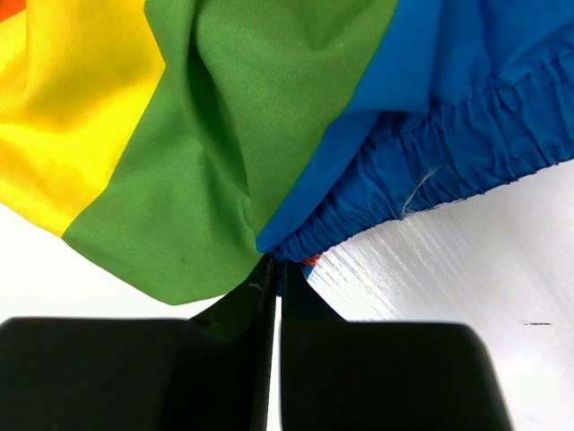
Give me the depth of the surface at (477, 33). 10.5cm.
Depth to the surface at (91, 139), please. 15.2cm.
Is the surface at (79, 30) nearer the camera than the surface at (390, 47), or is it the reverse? The surface at (390, 47).
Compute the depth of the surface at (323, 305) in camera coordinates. 8.8cm.
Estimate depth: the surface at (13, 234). 18.4cm.
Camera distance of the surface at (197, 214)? 15.1cm.
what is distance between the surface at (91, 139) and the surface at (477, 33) 15.2cm.
